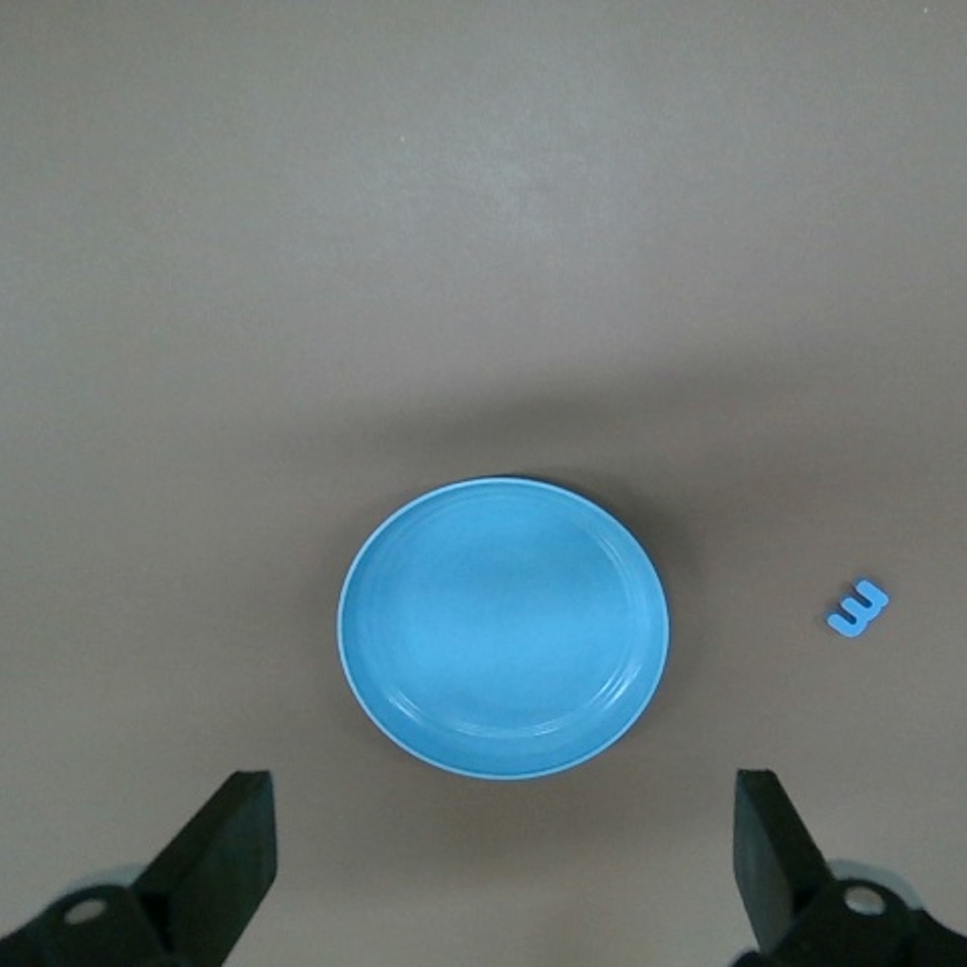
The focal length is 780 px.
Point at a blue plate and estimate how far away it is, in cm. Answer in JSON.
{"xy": [502, 609], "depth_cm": 48.3}
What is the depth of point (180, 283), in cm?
43.4
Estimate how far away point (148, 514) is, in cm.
46.8
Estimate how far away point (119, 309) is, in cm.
43.6
